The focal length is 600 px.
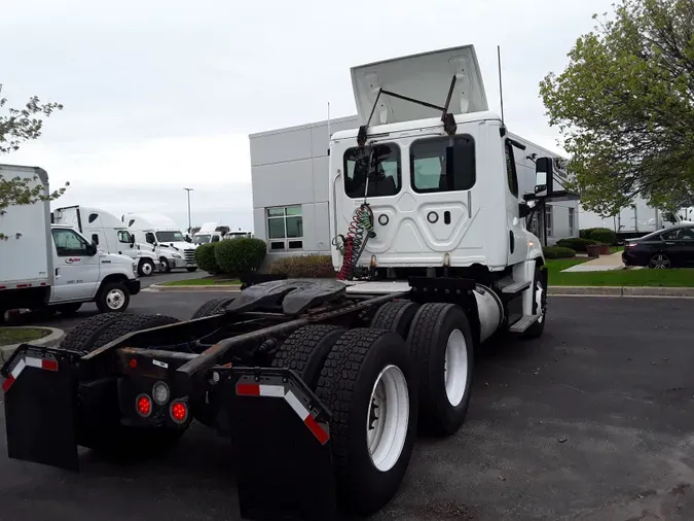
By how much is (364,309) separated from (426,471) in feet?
4.79

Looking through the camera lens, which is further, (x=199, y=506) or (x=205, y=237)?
(x=205, y=237)

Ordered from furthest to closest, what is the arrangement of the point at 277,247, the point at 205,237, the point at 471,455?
the point at 205,237 > the point at 277,247 > the point at 471,455

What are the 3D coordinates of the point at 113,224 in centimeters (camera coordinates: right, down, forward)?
(-986, -150, 2523)

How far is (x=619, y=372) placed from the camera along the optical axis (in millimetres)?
6465

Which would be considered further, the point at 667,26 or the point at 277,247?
the point at 277,247

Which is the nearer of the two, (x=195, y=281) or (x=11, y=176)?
(x=11, y=176)

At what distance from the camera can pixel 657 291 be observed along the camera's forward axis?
12977 mm

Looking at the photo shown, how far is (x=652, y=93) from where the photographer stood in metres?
12.2

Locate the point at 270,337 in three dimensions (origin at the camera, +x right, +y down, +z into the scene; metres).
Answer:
(-0.49, 0.50, 3.87)

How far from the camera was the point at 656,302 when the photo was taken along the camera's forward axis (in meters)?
11.9

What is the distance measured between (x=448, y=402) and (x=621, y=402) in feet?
6.23

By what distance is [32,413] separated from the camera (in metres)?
3.62

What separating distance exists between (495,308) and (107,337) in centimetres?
382

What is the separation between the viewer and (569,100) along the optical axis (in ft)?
45.0

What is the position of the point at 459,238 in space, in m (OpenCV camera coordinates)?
(1.22, -0.24, 6.49)

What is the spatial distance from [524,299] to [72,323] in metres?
8.96

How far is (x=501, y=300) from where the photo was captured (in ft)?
21.6

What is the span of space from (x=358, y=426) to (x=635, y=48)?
13.3 m

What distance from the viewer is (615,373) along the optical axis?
6.43 m

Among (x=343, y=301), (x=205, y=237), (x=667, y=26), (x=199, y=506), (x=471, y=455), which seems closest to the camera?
(x=199, y=506)

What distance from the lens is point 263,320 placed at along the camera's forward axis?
15.6 ft

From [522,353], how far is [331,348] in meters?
4.53
